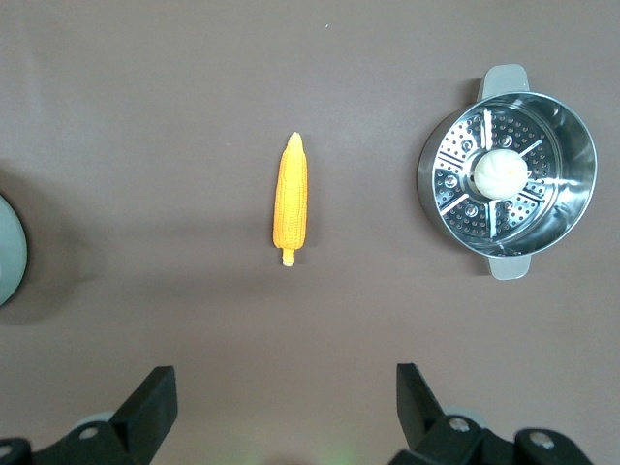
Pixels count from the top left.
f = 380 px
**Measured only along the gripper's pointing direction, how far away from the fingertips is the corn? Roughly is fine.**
About 17 in.

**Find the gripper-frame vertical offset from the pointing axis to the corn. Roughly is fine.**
You need 3 in up.

